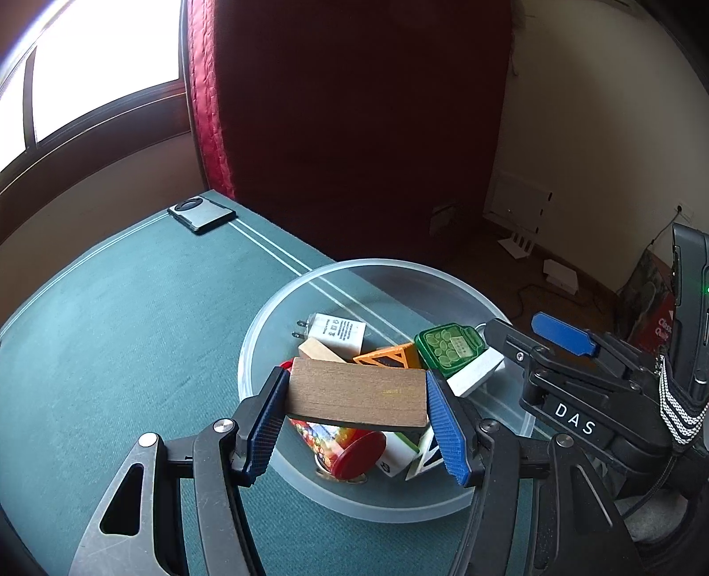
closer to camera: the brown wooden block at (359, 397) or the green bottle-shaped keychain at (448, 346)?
The brown wooden block, I think.
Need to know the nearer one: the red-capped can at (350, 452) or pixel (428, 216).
Closer: the red-capped can at (350, 452)
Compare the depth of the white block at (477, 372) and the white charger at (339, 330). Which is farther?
My answer is the white charger.
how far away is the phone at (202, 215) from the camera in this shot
I'd say 0.375 meters.
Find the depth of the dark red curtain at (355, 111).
The depth is 0.520 meters.
